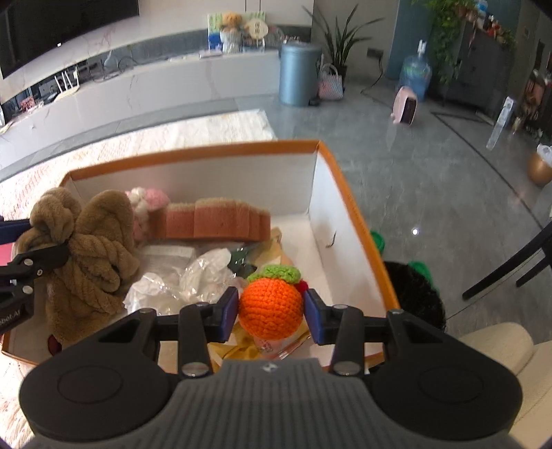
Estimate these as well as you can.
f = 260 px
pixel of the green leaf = <279, 273>
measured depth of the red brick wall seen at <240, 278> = red brick wall not visible
